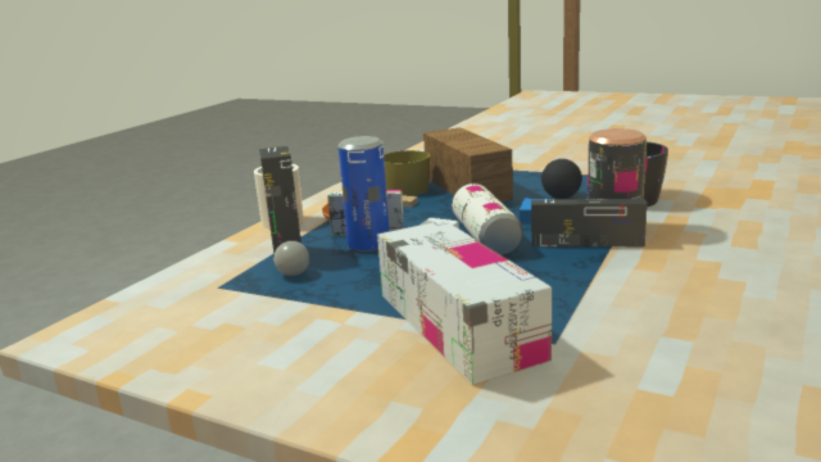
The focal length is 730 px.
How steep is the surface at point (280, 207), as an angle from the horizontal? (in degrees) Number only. 90
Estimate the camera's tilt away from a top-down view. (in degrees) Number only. 70
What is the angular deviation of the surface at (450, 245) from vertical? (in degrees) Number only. 90
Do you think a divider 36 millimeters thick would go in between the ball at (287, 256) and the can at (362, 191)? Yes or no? yes
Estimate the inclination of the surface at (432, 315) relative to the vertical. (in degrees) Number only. 0
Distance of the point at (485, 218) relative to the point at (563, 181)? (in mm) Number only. 215
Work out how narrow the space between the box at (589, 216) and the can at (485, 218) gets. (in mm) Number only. 16
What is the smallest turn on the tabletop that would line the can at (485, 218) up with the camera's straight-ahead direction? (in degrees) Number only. 10
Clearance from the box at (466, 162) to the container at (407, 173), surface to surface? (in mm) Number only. 11
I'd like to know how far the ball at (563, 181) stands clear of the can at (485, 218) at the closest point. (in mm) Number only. 103
